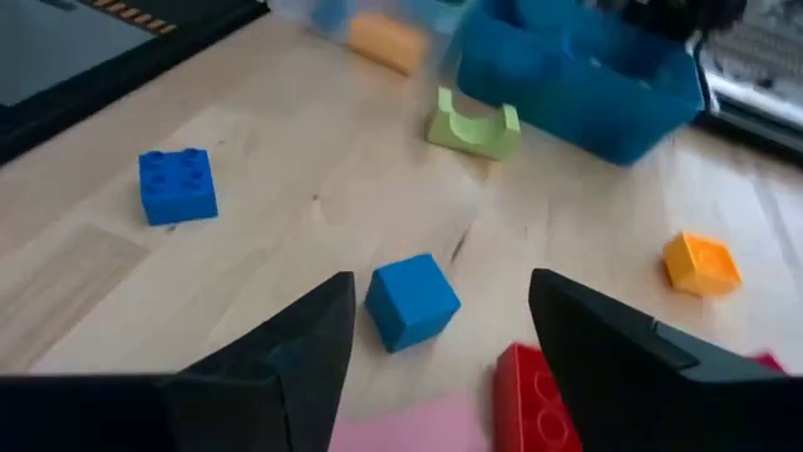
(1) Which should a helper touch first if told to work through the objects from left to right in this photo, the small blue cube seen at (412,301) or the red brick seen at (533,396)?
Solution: the small blue cube
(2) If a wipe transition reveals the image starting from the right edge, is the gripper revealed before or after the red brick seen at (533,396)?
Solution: after
